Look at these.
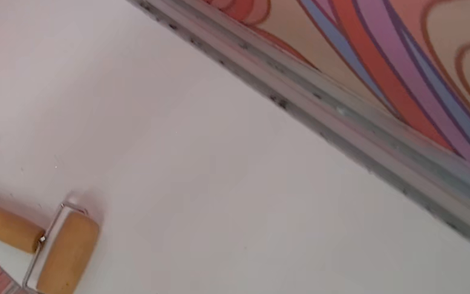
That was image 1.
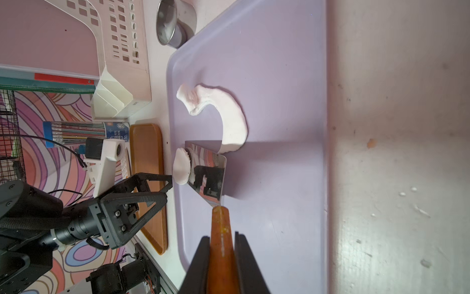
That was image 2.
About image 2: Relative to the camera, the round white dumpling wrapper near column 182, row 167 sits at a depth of 29 cm.
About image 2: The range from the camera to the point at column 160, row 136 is 38 cm.
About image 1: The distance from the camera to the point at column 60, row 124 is 37 cm.
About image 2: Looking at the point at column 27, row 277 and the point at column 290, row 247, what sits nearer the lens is the point at column 290, row 247.
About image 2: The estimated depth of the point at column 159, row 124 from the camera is 39 cm.
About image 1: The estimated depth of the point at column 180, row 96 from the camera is 37 cm.
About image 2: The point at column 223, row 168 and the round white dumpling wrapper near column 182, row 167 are 10 cm apart.
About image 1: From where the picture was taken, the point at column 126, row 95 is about 38 cm away.
